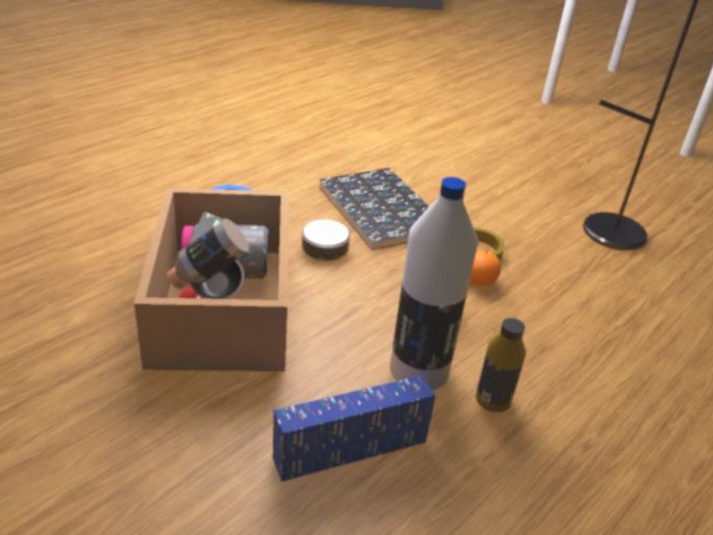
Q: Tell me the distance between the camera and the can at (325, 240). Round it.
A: approx. 124 cm
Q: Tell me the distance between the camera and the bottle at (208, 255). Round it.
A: approx. 99 cm
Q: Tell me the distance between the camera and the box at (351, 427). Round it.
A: approx. 86 cm
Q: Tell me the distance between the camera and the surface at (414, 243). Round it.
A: approx. 90 cm
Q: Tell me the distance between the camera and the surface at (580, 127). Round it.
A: approx. 180 cm
